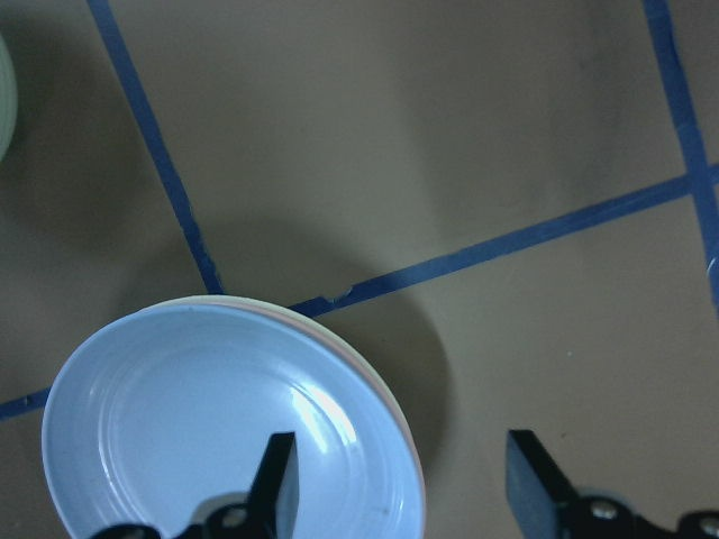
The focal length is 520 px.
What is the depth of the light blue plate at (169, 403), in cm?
26.9
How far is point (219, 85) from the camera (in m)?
0.26
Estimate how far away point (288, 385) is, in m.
0.28
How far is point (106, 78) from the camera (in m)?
0.26
